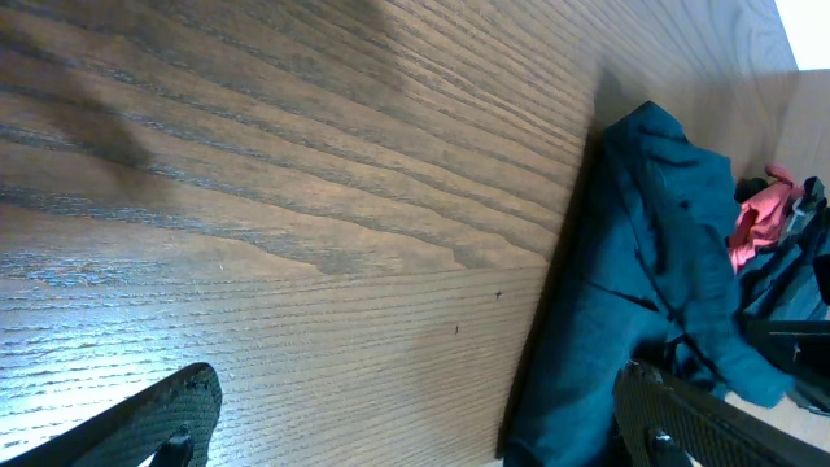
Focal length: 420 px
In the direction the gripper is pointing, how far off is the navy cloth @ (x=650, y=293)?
174 mm.
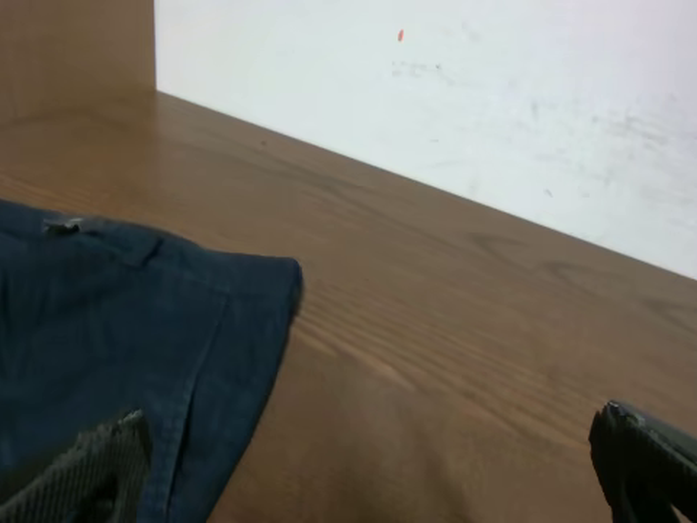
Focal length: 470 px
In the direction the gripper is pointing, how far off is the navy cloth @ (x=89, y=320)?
180 mm.
